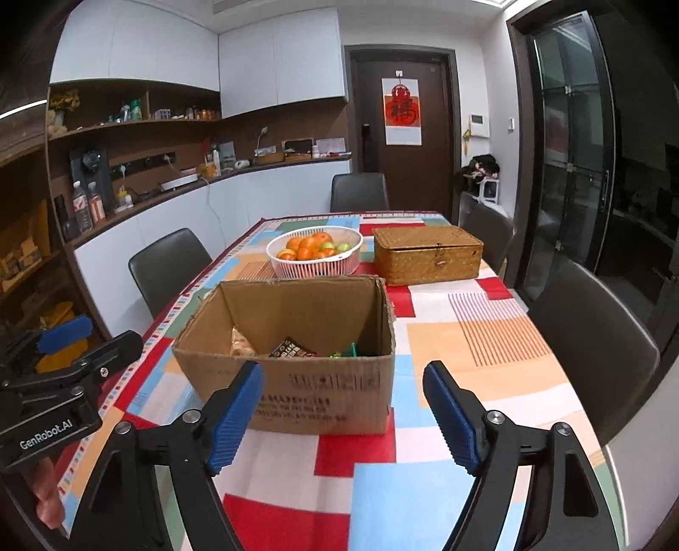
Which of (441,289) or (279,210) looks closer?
(441,289)

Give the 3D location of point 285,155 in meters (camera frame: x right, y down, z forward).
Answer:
(-0.469, -1.114, 1.887)

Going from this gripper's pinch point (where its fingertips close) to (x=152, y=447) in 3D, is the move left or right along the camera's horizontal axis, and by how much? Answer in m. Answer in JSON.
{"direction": "left", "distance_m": 0.064}

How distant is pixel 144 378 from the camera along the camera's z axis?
0.369 meters

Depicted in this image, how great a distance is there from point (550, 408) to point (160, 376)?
64.9cm

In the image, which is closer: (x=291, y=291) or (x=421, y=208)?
(x=291, y=291)

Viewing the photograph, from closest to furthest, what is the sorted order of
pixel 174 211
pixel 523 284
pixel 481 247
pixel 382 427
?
pixel 382 427 < pixel 481 247 < pixel 174 211 < pixel 523 284

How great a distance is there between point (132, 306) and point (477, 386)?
1.264 meters

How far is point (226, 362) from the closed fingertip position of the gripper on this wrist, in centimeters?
14.7

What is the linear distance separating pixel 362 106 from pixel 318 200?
101.5 cm

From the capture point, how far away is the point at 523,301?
64.50 inches

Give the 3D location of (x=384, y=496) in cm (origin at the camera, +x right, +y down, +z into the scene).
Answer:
(4.5, 22.2, 21.7)

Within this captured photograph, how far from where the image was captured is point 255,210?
2.025 meters

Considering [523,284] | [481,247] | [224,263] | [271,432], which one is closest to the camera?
[271,432]

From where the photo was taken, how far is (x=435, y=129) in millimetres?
1952

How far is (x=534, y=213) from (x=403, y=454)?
6.195ft

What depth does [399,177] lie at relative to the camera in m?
2.239

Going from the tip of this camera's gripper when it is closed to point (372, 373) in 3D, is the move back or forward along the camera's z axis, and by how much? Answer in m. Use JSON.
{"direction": "forward", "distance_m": 0.086}

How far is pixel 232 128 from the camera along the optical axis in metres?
1.882

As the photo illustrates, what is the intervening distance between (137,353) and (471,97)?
257.8 centimetres

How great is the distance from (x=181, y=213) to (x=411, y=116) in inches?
79.53

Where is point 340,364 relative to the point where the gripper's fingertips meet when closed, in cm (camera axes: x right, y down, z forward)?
(-0.4, 2.3, 8.2)

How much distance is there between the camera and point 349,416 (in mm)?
258

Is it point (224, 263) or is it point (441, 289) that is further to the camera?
point (224, 263)

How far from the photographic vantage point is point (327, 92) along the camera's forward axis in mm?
1490

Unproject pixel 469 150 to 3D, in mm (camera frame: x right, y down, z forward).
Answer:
(1106, -1244, 1862)

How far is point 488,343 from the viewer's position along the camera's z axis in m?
0.404
